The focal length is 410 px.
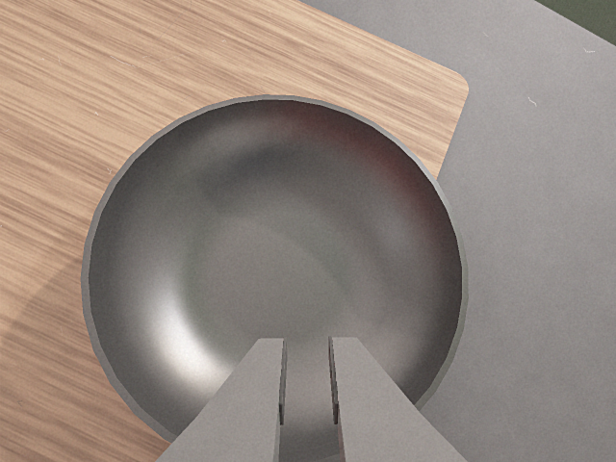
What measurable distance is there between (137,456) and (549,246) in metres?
0.246

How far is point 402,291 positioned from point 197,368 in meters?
0.105

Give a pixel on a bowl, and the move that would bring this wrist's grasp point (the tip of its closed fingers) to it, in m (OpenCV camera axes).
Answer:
[270,263], offset (-0.019, -0.017, 0.093)

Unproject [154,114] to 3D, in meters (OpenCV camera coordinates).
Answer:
(-0.089, -0.068, 0.239)

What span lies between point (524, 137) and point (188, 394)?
0.251m

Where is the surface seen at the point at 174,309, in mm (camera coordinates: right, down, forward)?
(-64, 37, 197)

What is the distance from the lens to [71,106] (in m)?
0.234

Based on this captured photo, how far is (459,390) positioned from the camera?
21.3cm

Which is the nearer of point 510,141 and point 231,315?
point 231,315

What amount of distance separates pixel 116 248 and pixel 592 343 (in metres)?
0.254

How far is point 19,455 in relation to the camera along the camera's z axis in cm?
17.8

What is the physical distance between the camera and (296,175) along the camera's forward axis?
0.748ft

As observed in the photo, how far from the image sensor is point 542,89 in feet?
0.938

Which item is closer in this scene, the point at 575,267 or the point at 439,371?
the point at 439,371

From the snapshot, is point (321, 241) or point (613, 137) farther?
point (613, 137)

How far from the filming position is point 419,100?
26.6cm

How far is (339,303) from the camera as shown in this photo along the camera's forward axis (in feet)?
0.699

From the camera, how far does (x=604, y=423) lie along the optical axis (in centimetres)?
21.7
